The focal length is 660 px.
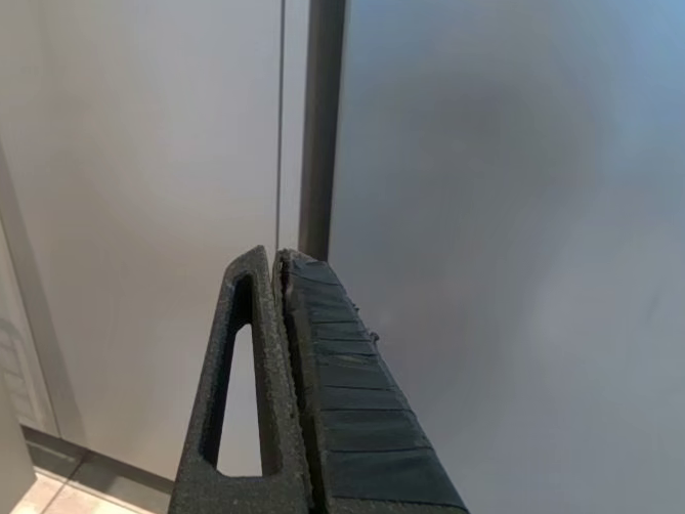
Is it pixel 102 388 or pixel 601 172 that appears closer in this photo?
pixel 601 172

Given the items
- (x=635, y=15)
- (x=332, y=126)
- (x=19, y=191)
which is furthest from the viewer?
(x=19, y=191)

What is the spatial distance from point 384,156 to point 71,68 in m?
0.294

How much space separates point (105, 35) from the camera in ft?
1.668

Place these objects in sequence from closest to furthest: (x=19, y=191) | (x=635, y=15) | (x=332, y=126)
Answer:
(x=635, y=15) < (x=332, y=126) < (x=19, y=191)

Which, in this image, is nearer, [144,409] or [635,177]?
[635,177]

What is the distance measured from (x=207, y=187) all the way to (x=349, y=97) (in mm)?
196

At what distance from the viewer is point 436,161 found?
0.406 metres

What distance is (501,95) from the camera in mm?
376

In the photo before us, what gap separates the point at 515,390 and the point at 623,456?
82 mm

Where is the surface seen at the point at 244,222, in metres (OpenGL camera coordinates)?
(-0.084, 0.029, -0.558)

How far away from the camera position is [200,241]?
58.7 cm

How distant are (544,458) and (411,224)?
0.670 feet

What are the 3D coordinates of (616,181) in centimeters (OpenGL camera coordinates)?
(14.2, 3.9, -38.1)

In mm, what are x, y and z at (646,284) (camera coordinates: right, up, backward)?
(168, -16, -405)

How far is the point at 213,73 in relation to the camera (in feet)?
1.638

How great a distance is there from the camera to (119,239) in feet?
2.039

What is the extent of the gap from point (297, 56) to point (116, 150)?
0.631ft

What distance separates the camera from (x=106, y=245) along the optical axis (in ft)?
2.067

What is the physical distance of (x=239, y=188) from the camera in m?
0.543

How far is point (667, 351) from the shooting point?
424 mm

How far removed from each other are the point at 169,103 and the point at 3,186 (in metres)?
0.238
